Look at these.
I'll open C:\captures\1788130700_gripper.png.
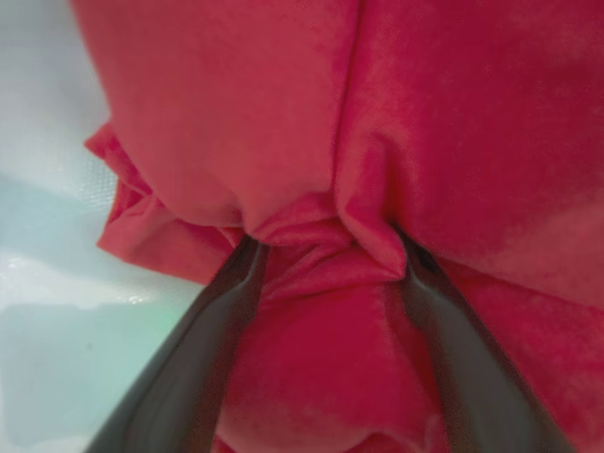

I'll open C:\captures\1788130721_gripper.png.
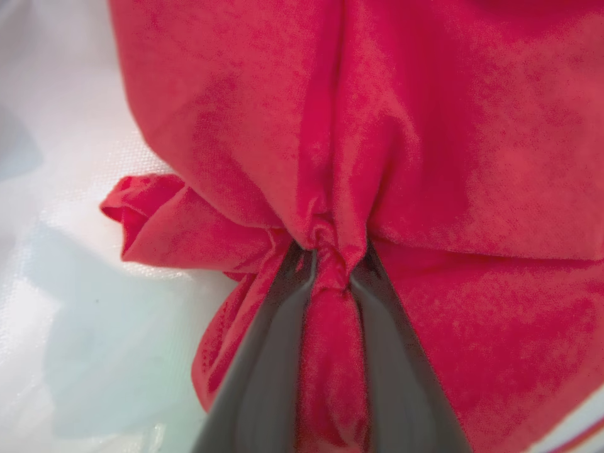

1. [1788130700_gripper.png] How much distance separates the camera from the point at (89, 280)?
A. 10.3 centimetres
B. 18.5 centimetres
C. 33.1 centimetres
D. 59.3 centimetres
A. 10.3 centimetres
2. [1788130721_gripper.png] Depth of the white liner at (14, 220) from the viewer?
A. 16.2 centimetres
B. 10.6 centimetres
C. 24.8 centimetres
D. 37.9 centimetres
B. 10.6 centimetres
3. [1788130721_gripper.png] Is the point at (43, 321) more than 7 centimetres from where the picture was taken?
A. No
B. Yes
B. Yes
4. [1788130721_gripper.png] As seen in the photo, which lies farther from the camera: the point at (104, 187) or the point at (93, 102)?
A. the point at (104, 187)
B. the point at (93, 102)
A. the point at (104, 187)
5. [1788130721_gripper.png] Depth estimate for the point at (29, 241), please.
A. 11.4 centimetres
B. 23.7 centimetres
A. 11.4 centimetres
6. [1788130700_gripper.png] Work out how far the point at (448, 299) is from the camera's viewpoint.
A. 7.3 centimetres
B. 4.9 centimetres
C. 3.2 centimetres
A. 7.3 centimetres
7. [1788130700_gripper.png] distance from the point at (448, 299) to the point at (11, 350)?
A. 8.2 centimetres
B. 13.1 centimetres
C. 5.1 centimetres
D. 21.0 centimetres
B. 13.1 centimetres
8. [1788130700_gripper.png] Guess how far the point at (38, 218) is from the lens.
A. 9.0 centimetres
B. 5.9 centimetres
A. 9.0 centimetres
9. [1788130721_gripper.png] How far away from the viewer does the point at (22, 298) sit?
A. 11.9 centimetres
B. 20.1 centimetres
A. 11.9 centimetres
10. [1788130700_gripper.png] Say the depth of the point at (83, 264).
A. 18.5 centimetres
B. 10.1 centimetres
B. 10.1 centimetres
